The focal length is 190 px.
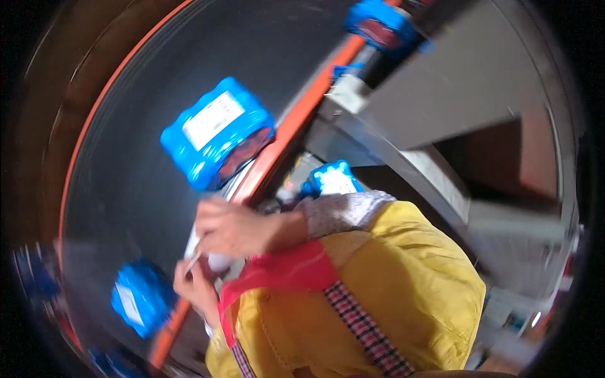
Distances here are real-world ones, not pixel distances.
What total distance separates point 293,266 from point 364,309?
0.12 m

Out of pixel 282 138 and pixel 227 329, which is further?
pixel 282 138

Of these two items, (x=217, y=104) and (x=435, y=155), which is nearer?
(x=217, y=104)

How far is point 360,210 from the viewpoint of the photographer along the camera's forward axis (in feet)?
1.03

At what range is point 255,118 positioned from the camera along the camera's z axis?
40.1 cm

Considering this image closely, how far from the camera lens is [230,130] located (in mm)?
382

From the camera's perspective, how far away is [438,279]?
122mm

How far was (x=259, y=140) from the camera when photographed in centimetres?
44.4

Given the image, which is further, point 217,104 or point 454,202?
point 454,202

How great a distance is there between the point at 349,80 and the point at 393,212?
0.50 metres

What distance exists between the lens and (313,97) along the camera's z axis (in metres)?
0.55

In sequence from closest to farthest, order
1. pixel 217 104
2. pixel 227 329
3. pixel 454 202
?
pixel 227 329 < pixel 217 104 < pixel 454 202

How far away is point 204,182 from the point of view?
401mm

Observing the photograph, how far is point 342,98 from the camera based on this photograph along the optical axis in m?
0.56

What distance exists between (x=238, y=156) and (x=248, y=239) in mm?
240

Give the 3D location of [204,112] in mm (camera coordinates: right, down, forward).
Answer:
(-209, -155, 382)

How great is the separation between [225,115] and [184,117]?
111 millimetres

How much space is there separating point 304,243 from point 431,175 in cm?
61.5

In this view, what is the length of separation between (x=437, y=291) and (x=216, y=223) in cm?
26.5

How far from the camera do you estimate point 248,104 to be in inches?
15.78

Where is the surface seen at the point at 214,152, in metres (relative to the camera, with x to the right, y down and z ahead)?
(-0.176, -0.061, 0.379)

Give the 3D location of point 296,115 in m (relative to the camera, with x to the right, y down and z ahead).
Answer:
(-0.002, -0.195, 0.549)

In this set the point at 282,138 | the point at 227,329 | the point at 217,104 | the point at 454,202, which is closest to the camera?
the point at 227,329
